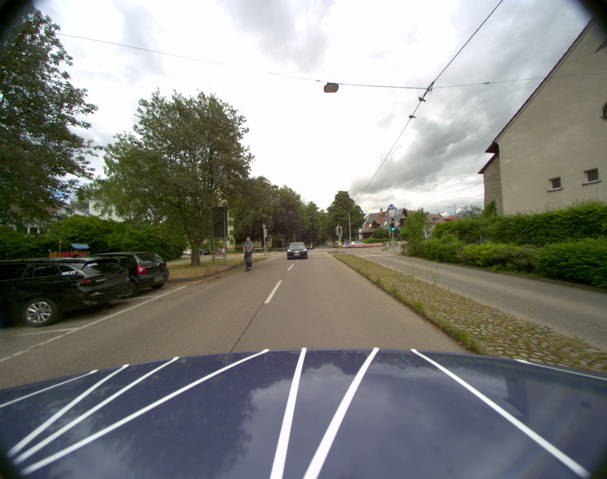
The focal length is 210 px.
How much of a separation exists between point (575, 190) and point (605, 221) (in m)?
9.33

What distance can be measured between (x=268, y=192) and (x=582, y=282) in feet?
41.2

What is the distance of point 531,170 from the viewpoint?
16291 mm

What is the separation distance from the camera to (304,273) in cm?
1083

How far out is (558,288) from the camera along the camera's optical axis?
6535mm

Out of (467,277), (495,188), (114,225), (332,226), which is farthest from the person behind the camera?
(332,226)

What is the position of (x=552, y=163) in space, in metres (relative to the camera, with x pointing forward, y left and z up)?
(15.21, -17.67, 5.56)

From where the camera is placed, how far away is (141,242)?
1895 centimetres

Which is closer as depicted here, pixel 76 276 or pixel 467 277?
pixel 76 276

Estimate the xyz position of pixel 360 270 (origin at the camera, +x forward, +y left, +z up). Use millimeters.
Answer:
(10778, -2835, -1419)

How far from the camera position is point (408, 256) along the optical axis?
698 inches

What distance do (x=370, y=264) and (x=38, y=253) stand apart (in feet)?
106

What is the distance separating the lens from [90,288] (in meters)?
4.88

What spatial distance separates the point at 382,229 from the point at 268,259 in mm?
38600

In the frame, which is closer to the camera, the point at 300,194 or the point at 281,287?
the point at 281,287

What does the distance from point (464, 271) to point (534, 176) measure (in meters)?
12.9

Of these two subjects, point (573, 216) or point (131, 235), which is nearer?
point (573, 216)

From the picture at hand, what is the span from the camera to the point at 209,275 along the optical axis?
10.2 metres

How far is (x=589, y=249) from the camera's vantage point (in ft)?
19.3

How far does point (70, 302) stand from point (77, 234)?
27150 millimetres

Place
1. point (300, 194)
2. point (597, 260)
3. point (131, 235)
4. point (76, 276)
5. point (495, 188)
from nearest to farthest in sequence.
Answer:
point (76, 276)
point (597, 260)
point (131, 235)
point (495, 188)
point (300, 194)

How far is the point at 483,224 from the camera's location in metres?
14.5

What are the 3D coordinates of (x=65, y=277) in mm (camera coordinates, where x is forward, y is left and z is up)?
(4681, 5256, -771)
